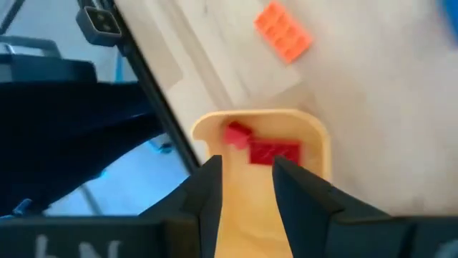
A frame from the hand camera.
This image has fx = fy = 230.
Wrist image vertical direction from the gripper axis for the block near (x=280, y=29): Up
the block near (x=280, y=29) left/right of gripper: Right
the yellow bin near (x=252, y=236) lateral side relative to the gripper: Right
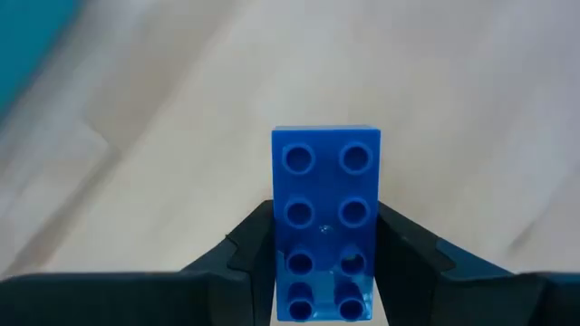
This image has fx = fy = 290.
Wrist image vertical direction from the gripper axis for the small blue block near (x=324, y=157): Up
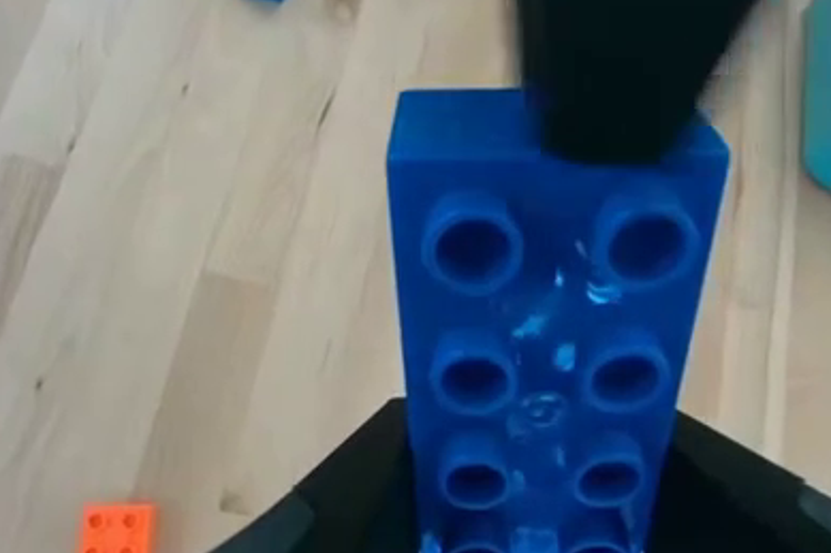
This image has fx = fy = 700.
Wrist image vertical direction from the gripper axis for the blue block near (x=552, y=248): Up
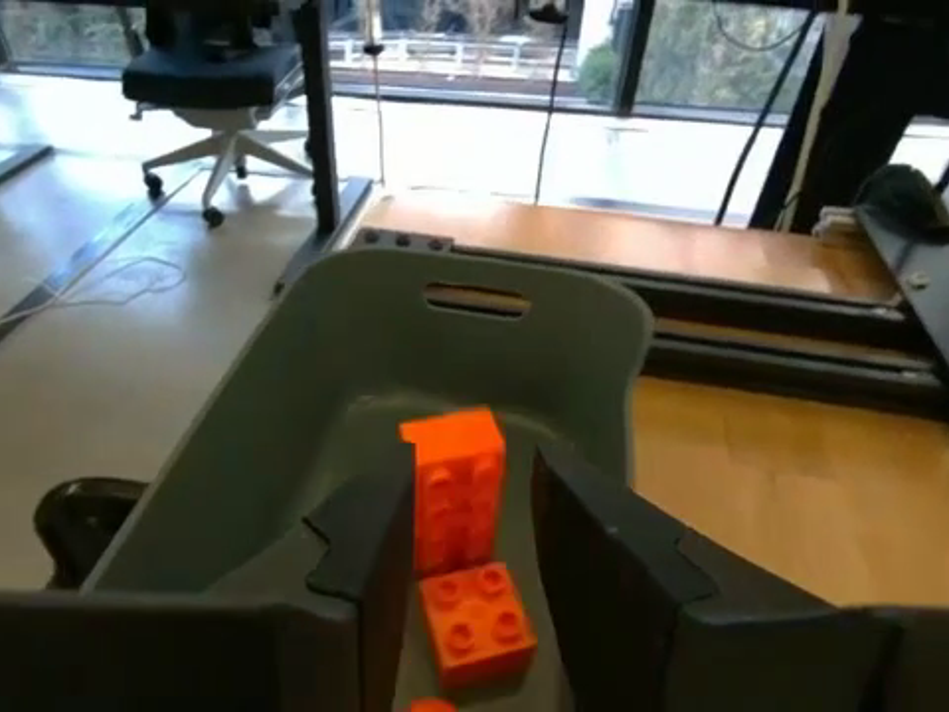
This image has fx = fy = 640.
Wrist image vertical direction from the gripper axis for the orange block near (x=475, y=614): Down
